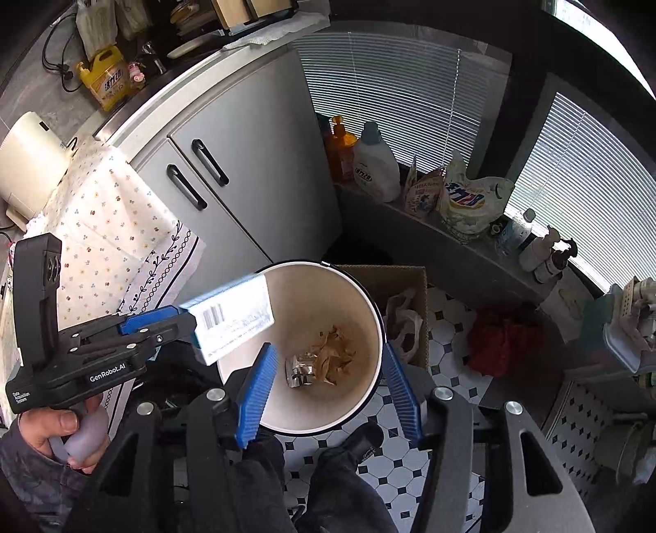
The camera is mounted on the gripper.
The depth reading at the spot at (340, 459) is 71 cm.
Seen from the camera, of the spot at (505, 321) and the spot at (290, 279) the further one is the spot at (505, 321).
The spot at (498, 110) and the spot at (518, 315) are 66 cm apart.
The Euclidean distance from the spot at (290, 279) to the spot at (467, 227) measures 50 cm.
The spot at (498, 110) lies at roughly 36 cm from the camera.
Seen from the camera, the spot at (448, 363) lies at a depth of 88 cm.
